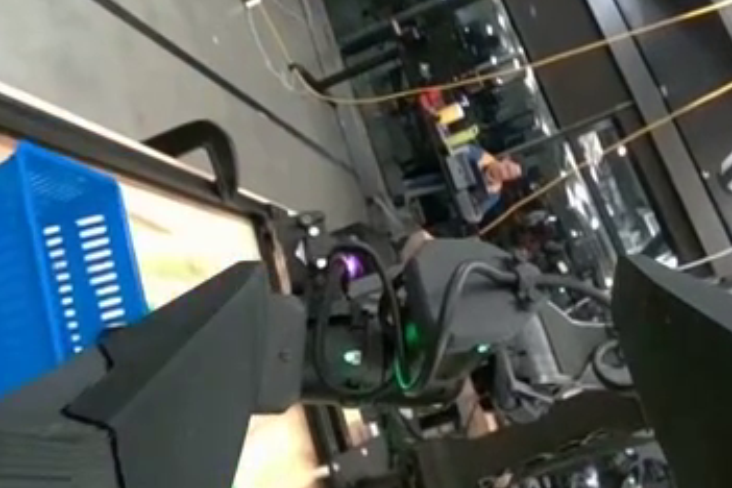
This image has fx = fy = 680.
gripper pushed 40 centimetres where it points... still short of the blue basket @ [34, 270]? No
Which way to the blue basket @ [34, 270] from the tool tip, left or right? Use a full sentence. In this image, the blue basket @ [34, 270] sits on the gripper's left.
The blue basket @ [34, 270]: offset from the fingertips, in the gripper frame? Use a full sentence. The fingertips will meet the blue basket @ [34, 270] after a gripper-frame move of 17.2 centimetres left, 9.6 centimetres down and 18.4 centimetres forward.
